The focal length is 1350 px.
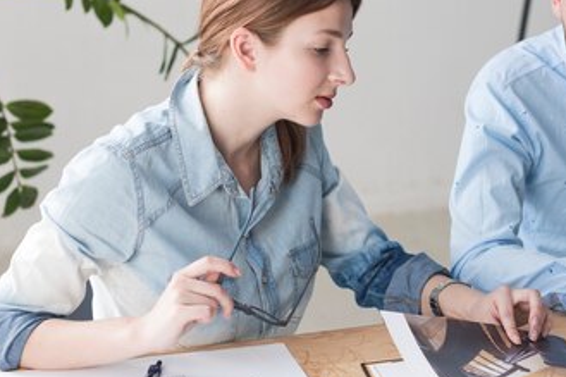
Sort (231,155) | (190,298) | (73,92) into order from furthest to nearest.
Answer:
(73,92)
(231,155)
(190,298)

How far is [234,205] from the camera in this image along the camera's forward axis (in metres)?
1.79

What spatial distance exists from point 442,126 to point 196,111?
8.42ft

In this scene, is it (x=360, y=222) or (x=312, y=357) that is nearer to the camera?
(x=312, y=357)

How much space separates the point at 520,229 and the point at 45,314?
32.8 inches

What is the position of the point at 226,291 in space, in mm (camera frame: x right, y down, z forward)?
(-69, 126, 1659)

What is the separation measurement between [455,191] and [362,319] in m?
1.53

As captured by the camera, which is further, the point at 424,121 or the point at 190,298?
the point at 424,121

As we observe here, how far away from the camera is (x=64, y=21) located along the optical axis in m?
3.87

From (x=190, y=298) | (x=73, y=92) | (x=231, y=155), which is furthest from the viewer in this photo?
(x=73, y=92)

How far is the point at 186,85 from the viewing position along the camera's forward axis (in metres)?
1.80

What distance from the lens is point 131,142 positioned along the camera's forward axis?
171 centimetres

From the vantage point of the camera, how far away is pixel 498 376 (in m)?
1.50

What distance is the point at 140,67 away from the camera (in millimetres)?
3959

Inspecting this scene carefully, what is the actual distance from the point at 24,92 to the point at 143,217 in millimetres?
2287

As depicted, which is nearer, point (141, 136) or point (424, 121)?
point (141, 136)

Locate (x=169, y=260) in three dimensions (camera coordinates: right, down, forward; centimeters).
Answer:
(-14, 9, 174)

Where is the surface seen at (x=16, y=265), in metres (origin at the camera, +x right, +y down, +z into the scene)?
(-0.32, 0.09, 1.64)

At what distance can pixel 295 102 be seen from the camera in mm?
1749

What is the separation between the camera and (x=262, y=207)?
5.93 ft

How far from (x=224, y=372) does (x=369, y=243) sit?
0.40 meters

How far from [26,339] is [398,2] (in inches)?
105

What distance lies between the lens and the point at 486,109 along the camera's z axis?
2.07 m
